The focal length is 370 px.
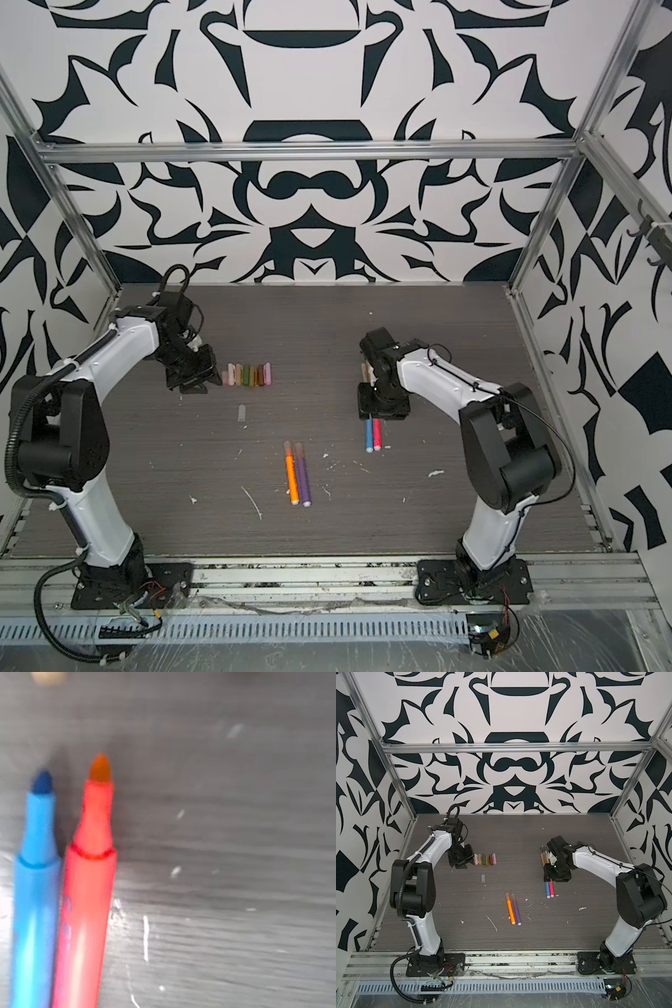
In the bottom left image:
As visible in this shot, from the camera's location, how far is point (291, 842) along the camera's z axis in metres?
0.126

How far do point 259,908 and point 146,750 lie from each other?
0.060 meters

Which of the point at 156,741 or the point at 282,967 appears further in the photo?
the point at 282,967

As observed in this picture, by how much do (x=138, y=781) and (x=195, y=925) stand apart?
0.050m

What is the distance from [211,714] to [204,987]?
86mm

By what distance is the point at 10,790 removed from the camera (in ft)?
0.345

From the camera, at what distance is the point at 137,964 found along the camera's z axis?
133 millimetres

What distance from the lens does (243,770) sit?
0.116 m

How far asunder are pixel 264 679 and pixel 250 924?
69mm

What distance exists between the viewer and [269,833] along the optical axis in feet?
0.405

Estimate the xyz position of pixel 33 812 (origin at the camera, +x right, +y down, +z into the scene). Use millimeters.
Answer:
(-38, -7, 99)

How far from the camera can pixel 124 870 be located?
0.395 ft

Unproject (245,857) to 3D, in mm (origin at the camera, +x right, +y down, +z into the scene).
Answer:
(21, 5, 125)

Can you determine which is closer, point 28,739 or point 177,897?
point 28,739

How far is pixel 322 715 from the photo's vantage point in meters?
0.114

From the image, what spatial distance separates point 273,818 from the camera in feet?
0.400

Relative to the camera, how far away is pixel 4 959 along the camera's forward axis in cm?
12.5

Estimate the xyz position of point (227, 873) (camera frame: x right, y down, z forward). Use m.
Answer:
(0.016, 0.010, 0.126)

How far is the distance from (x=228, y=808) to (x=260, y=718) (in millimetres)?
24

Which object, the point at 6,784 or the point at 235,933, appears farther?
the point at 235,933

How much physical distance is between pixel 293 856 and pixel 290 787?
20 millimetres
